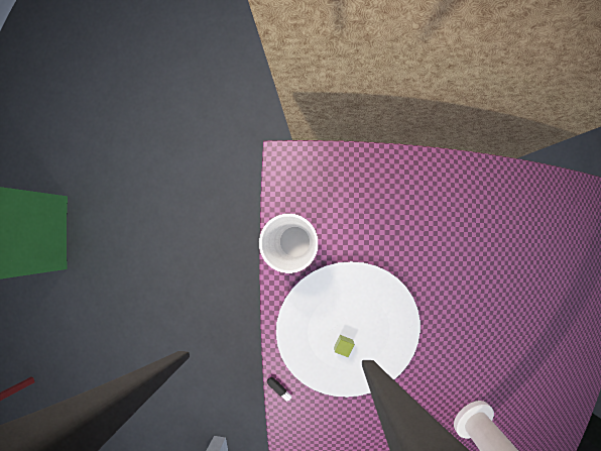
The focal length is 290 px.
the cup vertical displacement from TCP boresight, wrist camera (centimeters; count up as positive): 6
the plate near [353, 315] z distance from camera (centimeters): 48
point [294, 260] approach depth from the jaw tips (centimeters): 31
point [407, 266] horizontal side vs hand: right
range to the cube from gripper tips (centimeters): 35
